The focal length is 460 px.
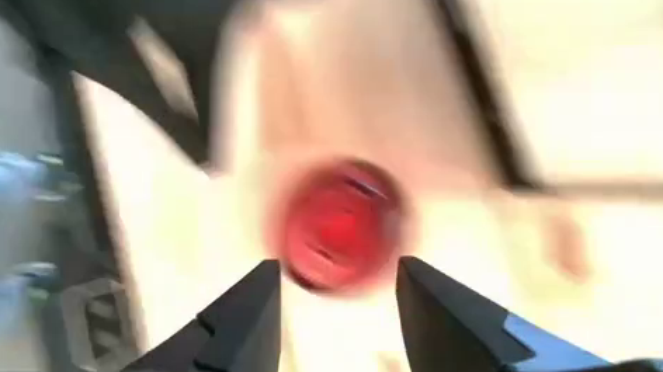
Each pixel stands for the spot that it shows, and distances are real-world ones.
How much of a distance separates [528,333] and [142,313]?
0.253 meters

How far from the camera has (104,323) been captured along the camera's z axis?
23.6cm

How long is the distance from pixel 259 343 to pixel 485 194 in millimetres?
205

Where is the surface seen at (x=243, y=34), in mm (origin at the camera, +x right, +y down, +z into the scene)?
(-52, -89, 267)

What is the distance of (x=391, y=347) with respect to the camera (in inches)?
10.05

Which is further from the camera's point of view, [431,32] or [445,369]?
[431,32]

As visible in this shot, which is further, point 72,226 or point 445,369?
point 72,226

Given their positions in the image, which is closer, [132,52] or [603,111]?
[132,52]

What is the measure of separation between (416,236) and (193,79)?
15.9cm

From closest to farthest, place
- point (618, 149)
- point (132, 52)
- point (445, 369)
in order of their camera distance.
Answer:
1. point (445, 369)
2. point (132, 52)
3. point (618, 149)

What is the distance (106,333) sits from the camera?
235 mm

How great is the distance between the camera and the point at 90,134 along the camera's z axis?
275mm

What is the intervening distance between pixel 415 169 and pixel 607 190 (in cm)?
9.8

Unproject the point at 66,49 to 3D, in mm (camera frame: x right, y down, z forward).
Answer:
(-66, -34, 110)

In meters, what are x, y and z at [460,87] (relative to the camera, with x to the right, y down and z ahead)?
(0.069, -0.053, 0.255)

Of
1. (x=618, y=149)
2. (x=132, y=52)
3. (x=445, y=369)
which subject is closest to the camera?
(x=445, y=369)

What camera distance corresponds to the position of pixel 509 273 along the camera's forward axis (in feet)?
0.821

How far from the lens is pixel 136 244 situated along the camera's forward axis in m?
0.271

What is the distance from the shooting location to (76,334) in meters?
0.217

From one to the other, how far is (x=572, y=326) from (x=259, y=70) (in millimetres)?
221

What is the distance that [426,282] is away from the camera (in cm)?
9.0

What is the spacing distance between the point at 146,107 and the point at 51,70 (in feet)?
0.637

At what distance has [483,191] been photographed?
0.253 m
